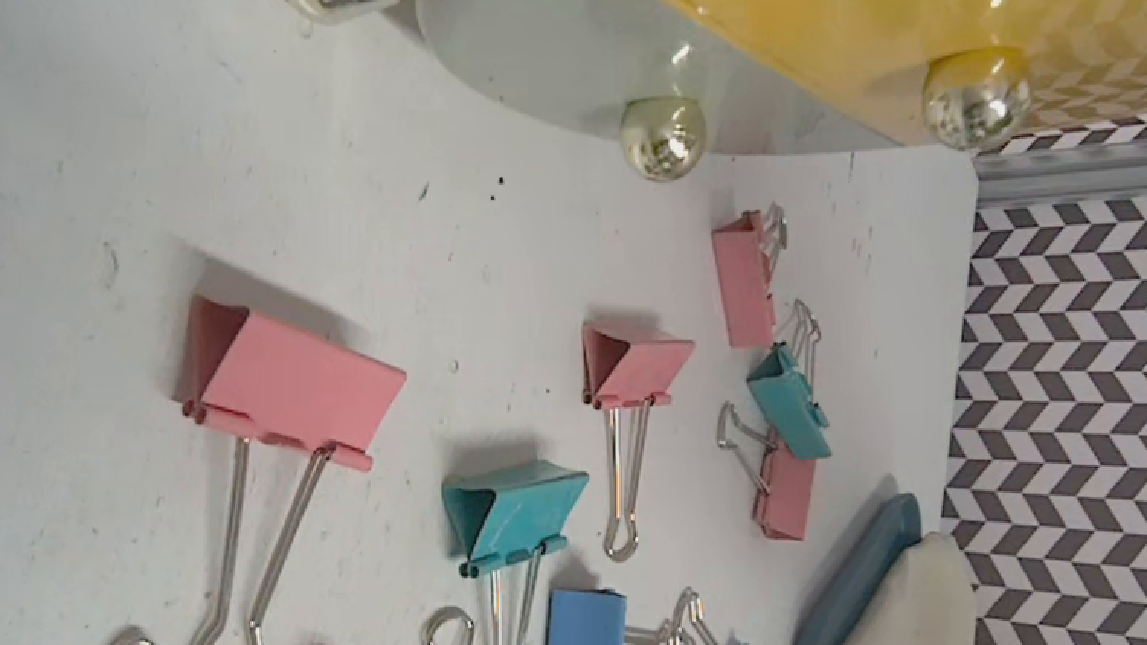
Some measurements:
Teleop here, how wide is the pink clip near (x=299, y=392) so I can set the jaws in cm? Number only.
2.5
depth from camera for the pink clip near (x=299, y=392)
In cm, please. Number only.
23.7
